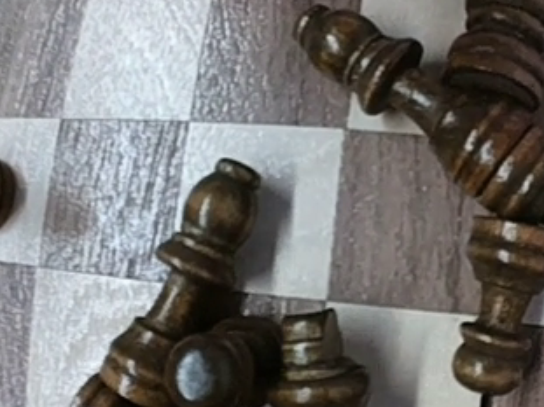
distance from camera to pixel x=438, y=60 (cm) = 10.4
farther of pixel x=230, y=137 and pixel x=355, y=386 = pixel x=230, y=137
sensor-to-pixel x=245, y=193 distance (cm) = 9.7
